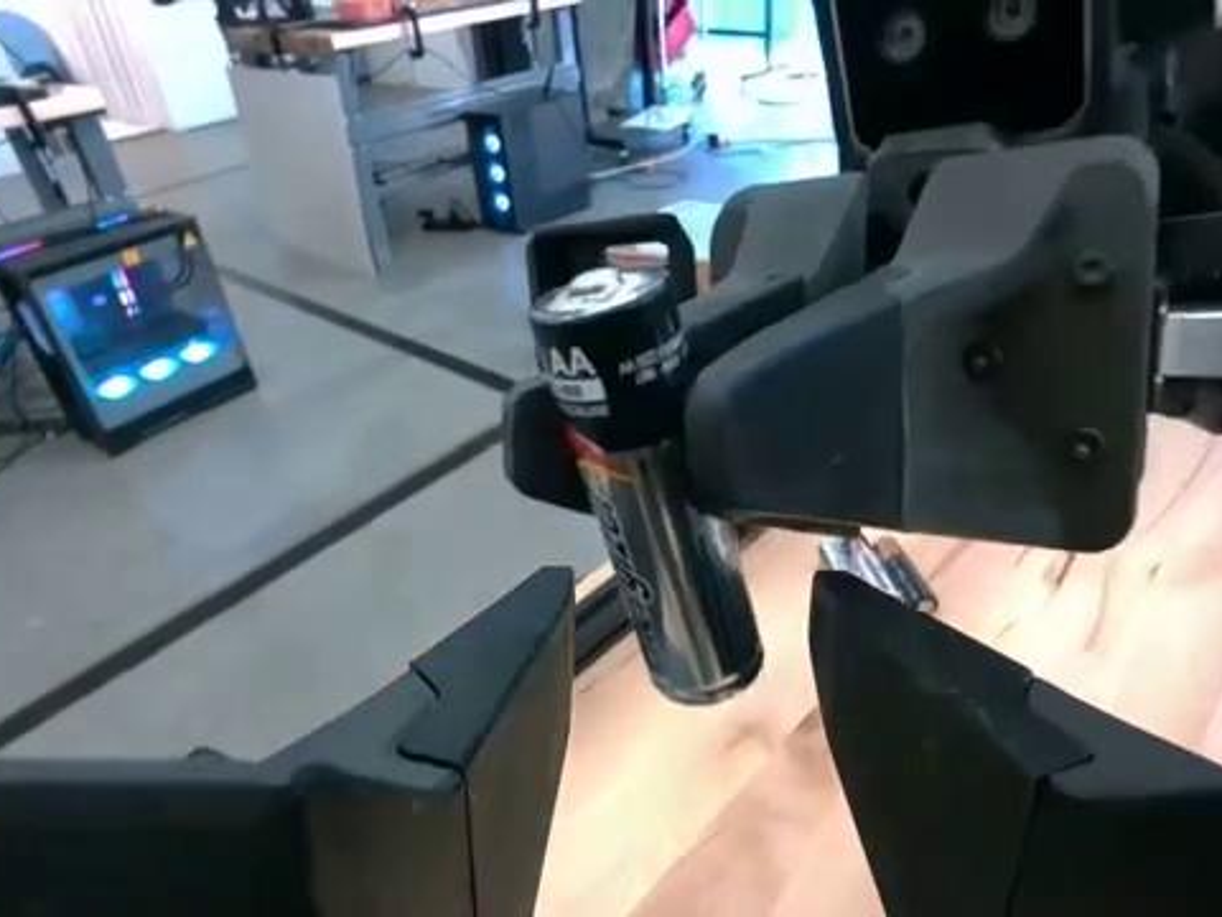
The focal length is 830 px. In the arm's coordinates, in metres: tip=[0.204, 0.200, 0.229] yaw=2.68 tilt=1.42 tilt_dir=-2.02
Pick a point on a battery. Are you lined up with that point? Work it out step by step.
Battery: at (607, 329)
Where the gripper would land if lowered vertically: (700, 609)
Offset right in the image ≈ -0.006 m
Offset up in the image ≈ -0.010 m (measured parallel to the ground, though from here the point appears above the landing spot)
Image right, in the arm's axes = (cos(yaw), sin(yaw)) = (cos(2.68), sin(2.68)) = (-0.895, 0.445)
Image up, in the arm's axes = (-sin(yaw), cos(yaw)) = (-0.445, -0.895)
Move = offset right × image right + offset up × image up = -0.006 × (-0.895, 0.445) + (-0.010) × (-0.445, -0.895) = (0.010, 0.006) m
Goal = tip + move = (0.204, 0.200) + (0.010, 0.006) = (0.214, 0.206) m
Distance to move = √(0.010² + 0.006²) = 0.012 m
Lined up (within 0.02 m)? 0.012 < 0.02, so yes
